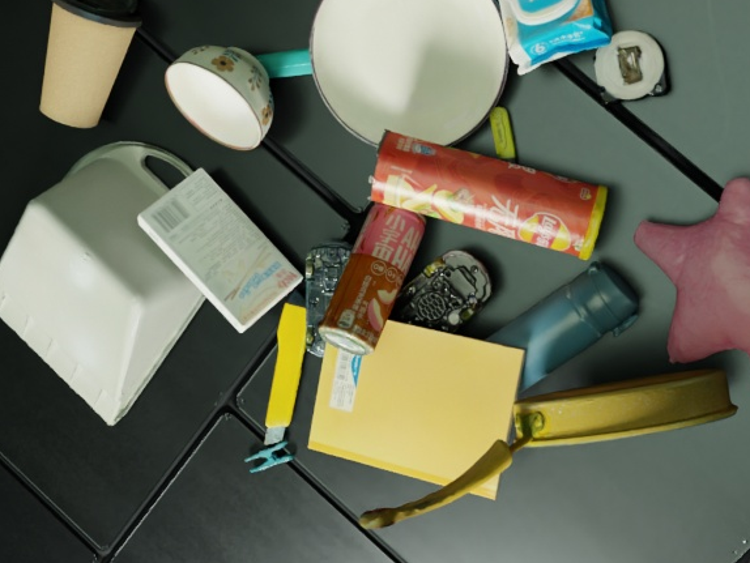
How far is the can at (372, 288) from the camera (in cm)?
115.4
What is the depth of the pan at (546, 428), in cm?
103.4
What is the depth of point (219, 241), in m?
1.204
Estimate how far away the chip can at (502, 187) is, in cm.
111.8
